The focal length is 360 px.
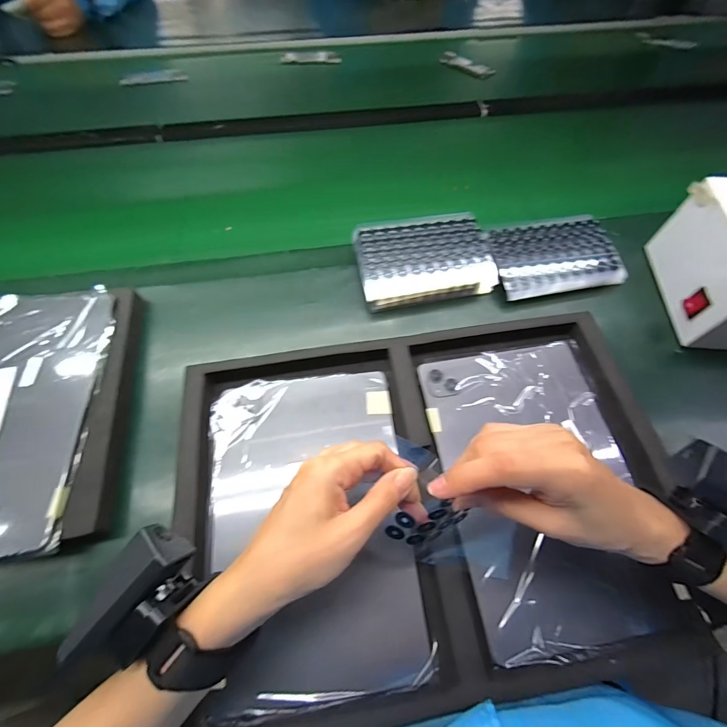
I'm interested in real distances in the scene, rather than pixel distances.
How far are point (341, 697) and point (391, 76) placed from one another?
108.6cm

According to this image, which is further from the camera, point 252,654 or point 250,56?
point 250,56

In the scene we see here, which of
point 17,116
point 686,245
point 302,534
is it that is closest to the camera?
point 302,534

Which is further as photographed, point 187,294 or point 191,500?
point 187,294

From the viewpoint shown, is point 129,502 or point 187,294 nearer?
point 129,502

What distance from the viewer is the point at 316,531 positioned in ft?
0.68

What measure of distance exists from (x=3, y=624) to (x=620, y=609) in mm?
499

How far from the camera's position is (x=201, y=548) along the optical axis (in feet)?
1.00

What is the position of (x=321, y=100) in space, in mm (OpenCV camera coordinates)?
(-92, -588, 813)

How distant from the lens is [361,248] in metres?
0.43

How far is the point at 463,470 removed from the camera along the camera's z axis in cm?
20.3

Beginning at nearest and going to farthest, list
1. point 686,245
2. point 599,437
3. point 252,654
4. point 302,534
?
1. point 302,534
2. point 252,654
3. point 599,437
4. point 686,245

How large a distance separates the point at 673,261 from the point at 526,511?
395mm

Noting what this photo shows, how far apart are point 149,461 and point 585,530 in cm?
38.0

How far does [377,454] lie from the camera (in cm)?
24.5

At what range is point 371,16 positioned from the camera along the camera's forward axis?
1010mm

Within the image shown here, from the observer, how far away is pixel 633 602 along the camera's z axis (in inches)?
11.40

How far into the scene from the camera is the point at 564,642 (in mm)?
276

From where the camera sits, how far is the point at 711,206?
0.38 meters

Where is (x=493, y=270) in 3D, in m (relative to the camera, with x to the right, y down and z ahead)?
(0.155, -0.112, 0.432)

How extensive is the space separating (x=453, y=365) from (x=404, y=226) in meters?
0.19

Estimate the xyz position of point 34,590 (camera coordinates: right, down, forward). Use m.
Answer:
(-0.276, 0.191, 0.312)

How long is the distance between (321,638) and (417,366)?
250mm
